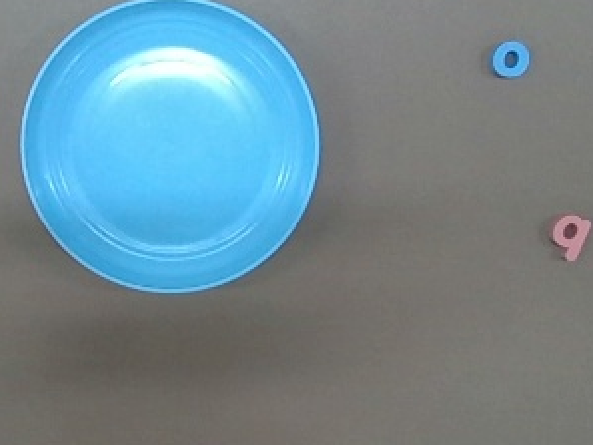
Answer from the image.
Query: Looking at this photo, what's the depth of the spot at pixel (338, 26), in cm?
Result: About 53.0 cm
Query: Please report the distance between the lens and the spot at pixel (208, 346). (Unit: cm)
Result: About 55.9 cm
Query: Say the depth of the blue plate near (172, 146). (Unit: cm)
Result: About 52.1 cm
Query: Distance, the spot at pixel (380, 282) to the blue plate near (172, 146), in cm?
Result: About 17.8 cm
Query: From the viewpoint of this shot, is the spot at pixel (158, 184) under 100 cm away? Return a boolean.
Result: True
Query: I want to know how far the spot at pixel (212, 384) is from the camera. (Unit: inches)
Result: About 22.3 in
